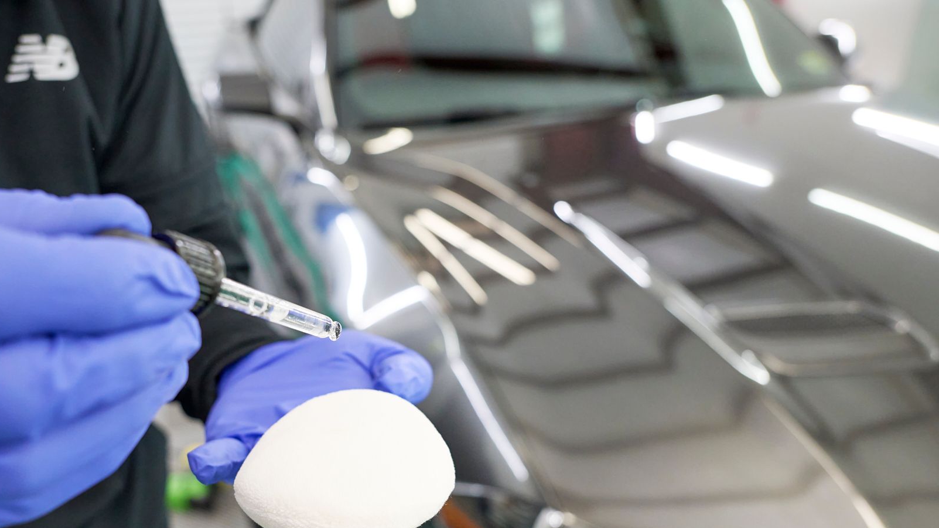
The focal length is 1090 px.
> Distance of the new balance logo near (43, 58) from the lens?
Roughly 82.9 centimetres.
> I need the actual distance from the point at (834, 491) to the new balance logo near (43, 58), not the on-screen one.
Looks like 75.7 centimetres.
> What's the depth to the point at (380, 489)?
Its depth is about 69.6 centimetres.
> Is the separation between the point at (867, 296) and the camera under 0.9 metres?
No.
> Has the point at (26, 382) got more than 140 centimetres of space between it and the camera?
No.
